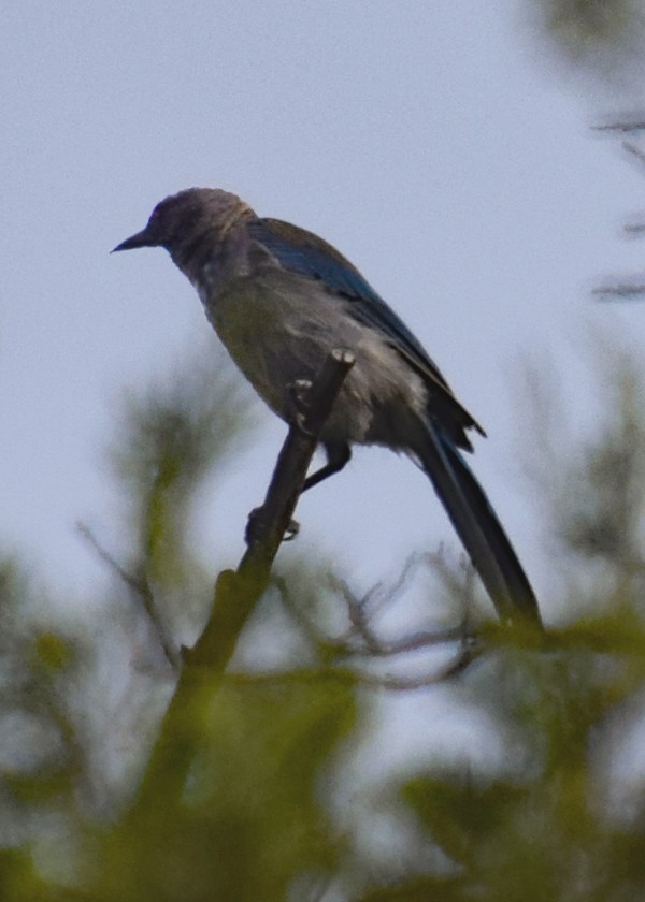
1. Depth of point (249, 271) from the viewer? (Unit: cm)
115.2 cm
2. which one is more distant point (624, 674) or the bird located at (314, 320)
the bird located at (314, 320)
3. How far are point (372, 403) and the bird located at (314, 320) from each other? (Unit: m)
0.048 m
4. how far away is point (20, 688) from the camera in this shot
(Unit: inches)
25.9 in
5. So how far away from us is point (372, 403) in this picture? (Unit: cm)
111.9 cm
